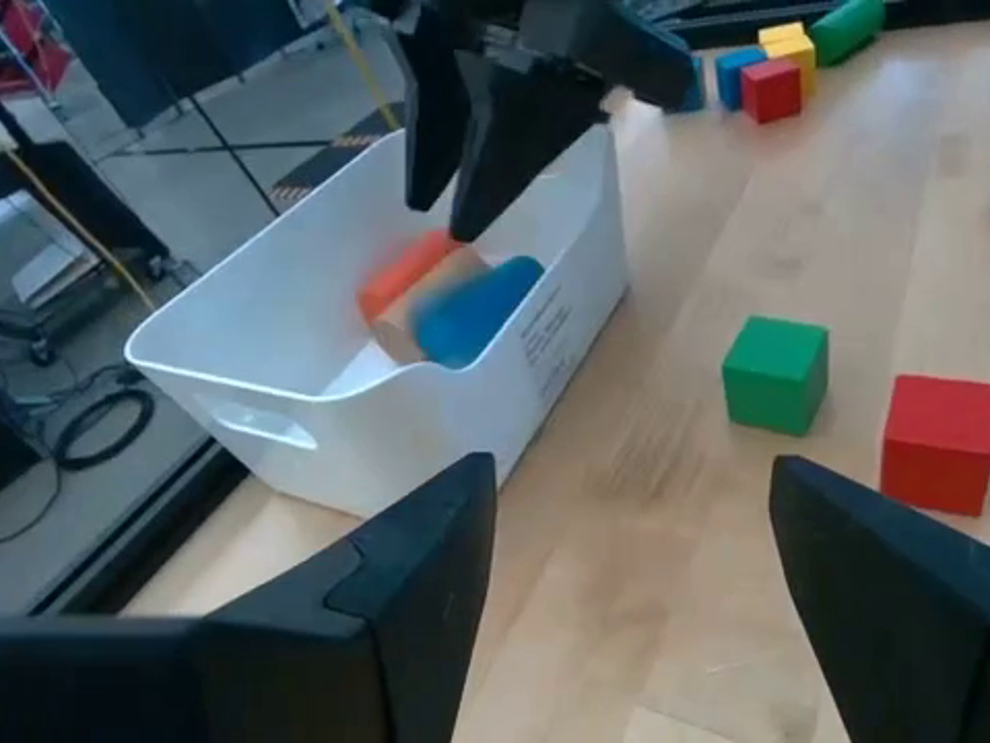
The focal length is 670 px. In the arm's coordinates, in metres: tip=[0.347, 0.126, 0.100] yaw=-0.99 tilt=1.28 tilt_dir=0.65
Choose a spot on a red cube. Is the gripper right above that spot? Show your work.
Red cube: pixel (939, 438)
Where the gripper would land: below the picture
Offset right in the picture ≈ 0.082 m
Offset up in the picture ≈ 0.068 m
Picture right, in the arm's axes = (cos(yaw), sin(yaw)) = (cos(-0.99), sin(-0.99)) = (0.549, -0.836)
Picture up, in the arm's axes = (-sin(yaw), cos(yaw)) = (0.836, 0.549)
Move = offset right × picture right + offset up × picture up = 0.082 × (0.549, -0.836) + 0.068 × (0.836, 0.549) = (0.102, -0.031) m
Goal = tip + move = (0.347, 0.126) + (0.102, -0.031) = (0.449, 0.095) m
Distance to move = √(0.102² + (-0.031)²) = 0.107 m
Lined up (within 0.02 m)? 0.107 ≥ 0.02, so no
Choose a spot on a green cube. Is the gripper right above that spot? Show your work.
Green cube: pixel (774, 372)
Where the gripper would land: below the picture
Offset right in the picture ≈ 0.044 m
Offset up in the picture ≈ 0.110 m
Picture right, in the arm's axes = (cos(yaw), sin(yaw)) = (cos(-0.99), sin(-0.99)) = (0.549, -0.836)
Picture up, in the arm's axes = (-sin(yaw), cos(yaw)) = (0.836, 0.549)
Move = offset right × picture right + offset up × picture up = 0.044 × (0.549, -0.836) + 0.110 × (0.836, 0.549) = (0.116, 0.024) m
Goal = tip + move = (0.347, 0.126) + (0.116, 0.024) = (0.463, 0.150) m
Distance to move = √(0.116² + 0.024²) = 0.118 m
Lined up (within 0.02 m)? 0.118 ≥ 0.02, so no
